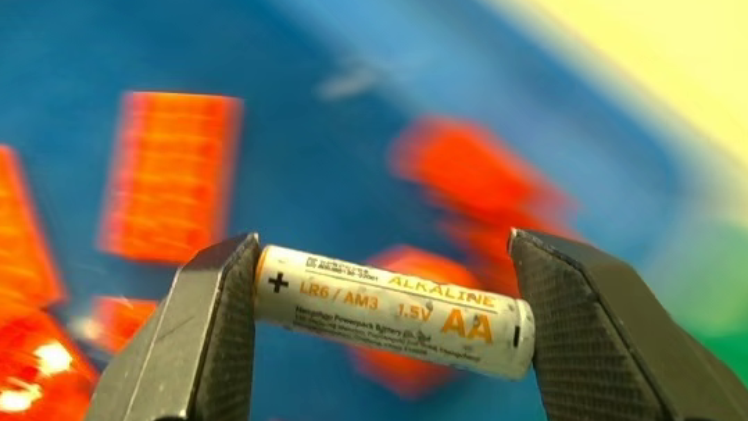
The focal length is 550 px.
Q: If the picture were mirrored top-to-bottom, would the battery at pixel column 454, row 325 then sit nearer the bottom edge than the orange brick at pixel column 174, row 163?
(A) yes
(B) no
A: B
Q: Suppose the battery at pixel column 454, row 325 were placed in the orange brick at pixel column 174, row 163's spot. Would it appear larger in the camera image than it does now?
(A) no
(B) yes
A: A
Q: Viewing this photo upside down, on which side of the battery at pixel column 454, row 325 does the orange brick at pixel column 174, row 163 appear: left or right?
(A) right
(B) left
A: A
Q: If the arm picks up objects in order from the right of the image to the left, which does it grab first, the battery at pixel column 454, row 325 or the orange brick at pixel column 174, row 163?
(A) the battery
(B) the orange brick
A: A
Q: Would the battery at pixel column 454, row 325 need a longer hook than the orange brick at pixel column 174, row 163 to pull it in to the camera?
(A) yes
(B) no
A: B
